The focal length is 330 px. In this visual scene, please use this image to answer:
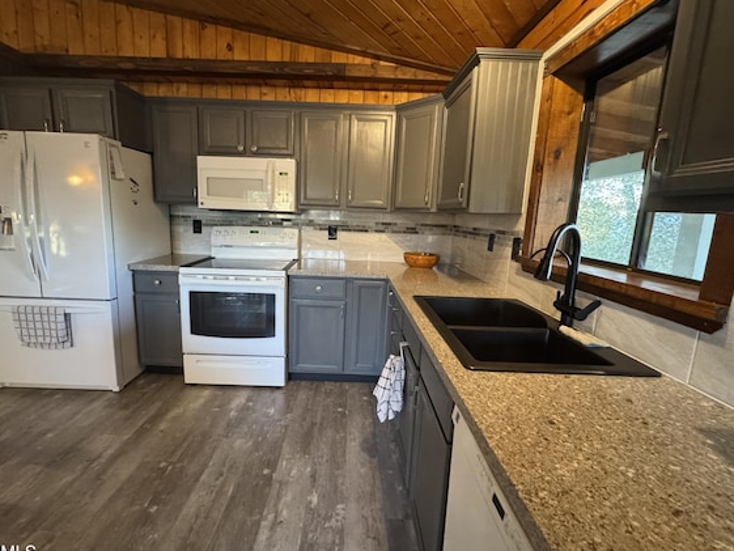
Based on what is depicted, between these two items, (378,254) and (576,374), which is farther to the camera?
(378,254)

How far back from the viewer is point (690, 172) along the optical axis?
59cm

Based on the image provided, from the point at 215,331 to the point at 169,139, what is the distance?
1.63 metres

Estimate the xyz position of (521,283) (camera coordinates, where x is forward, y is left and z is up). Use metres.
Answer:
(1.81, -0.82, -0.04)

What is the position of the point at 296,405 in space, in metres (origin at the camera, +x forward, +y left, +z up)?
(2.33, 0.51, -0.91)

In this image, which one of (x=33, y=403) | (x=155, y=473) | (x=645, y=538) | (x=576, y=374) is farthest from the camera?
(x=33, y=403)

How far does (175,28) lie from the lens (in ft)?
8.48

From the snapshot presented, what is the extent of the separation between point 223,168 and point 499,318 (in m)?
2.25

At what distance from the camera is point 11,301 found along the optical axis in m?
2.13

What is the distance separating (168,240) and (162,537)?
232 centimetres

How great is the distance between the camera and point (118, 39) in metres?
2.59

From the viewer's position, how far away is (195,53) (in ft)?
8.63

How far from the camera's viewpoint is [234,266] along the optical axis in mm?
2481

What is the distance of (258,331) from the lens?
2.46 meters

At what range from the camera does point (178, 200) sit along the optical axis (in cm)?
267

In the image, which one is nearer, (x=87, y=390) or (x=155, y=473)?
(x=155, y=473)

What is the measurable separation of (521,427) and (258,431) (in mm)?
1780

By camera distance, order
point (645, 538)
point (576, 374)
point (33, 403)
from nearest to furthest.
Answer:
point (645, 538), point (576, 374), point (33, 403)

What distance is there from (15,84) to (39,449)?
99.2 inches

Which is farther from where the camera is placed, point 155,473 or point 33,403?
point 33,403

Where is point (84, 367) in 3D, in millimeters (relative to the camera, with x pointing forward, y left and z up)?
(2272, 2047, -657)

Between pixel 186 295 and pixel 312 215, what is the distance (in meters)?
1.25

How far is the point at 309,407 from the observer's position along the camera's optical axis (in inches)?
91.0
